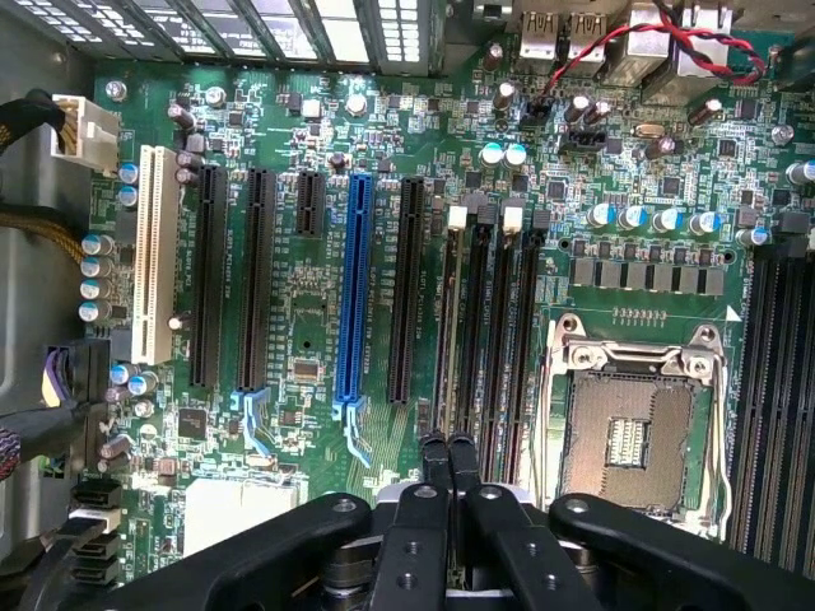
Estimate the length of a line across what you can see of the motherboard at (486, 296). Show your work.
Physical span ~ 27.4 cm
Opposite edges: (90, 322), (750, 280)
Span in the image = sqrt((750 - 90)**2 + (322 - 280)**2) = 661 px
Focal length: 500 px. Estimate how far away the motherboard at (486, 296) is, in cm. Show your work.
Distance from the camera = focal length * physical span / span in the image = 500 * 27.4 / 661 = 20.7 cm
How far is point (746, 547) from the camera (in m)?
0.205
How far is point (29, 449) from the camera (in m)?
0.145
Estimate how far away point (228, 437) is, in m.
0.213
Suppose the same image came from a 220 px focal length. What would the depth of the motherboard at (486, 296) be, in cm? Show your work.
Distance from the camera = focal length * physical span / span in the image = 220 * 27.4 / 661 = 9.1 cm
